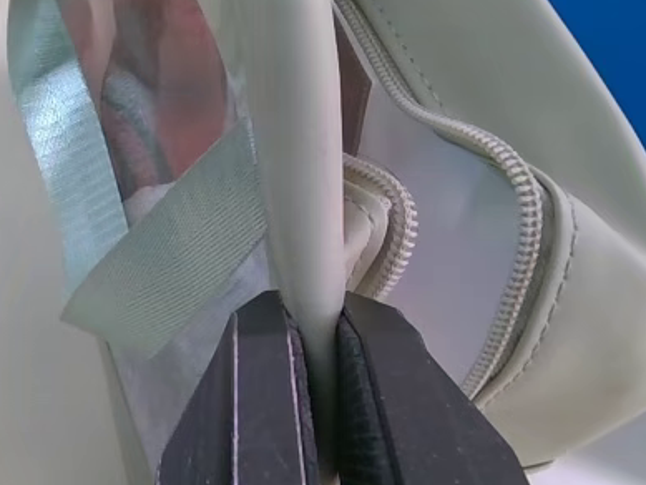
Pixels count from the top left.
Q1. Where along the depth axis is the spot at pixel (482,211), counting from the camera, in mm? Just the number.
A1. 101

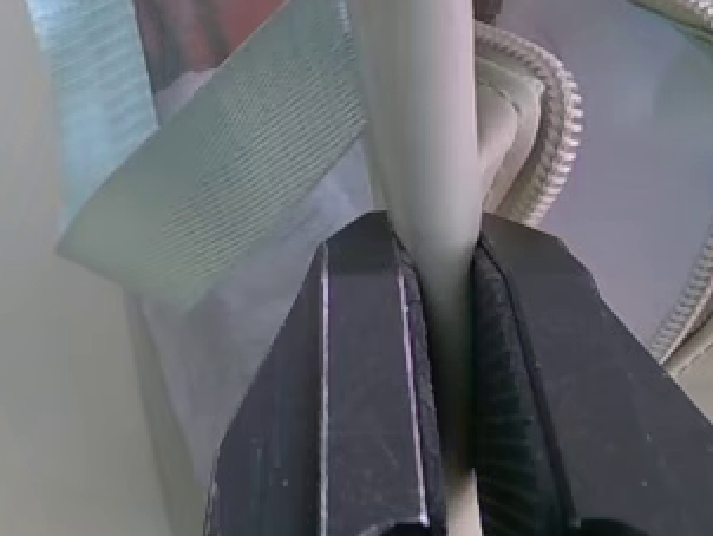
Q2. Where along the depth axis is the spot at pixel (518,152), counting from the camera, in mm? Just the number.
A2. 96

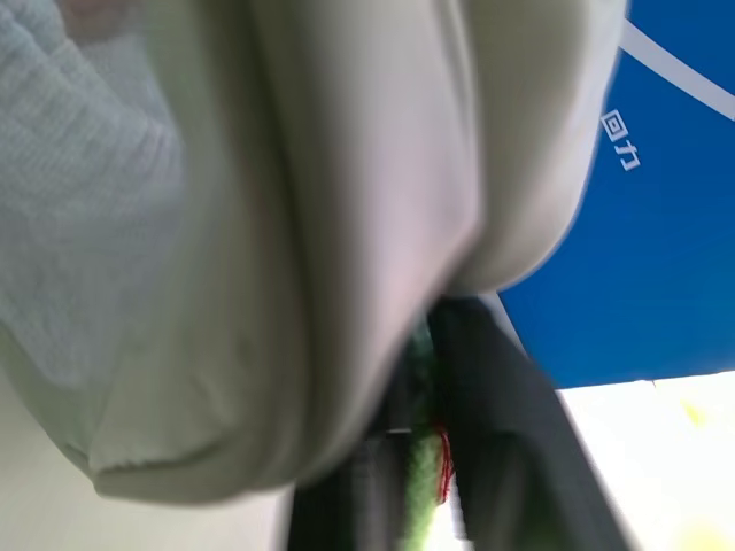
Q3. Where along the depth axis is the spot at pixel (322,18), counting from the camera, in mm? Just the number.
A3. 62

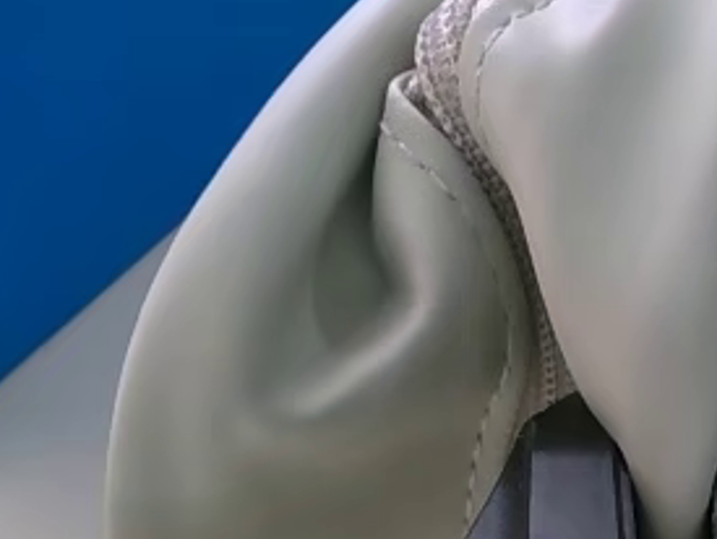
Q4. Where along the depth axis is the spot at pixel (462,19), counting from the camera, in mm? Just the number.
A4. 92

